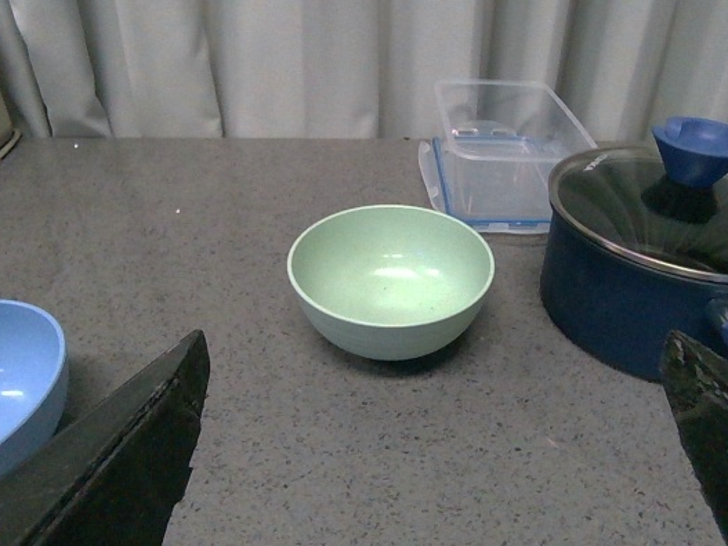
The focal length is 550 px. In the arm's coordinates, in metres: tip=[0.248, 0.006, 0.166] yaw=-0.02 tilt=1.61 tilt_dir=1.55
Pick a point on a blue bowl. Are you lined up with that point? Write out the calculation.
Blue bowl: at (2, 369)
Spot straight below the gripper: below the image
Error right in the image ~ -0.246 m
Error up in the image ~ 0.179 m
Image right, in the arm's axes = (cos(yaw), sin(yaw)) = (cos(-0.02), sin(-0.02)) = (1.000, -0.020)
Image up, in the arm's axes = (-sin(yaw), cos(yaw)) = (0.020, 1.000)
Move = error right * image right + error up * image up = -0.246 * (1.000, -0.020) + 0.179 * (0.020, 1.000) = (-0.242, 0.184) m
Goal = tip + move = (0.248, 0.006) + (-0.242, 0.184) = (0.006, 0.190) m
Length of the move = sqrt((-0.242)**2 + 0.184**2) = 0.304 m
Lined up (within 0.02 m)? 0.304 >= 0.02, so no
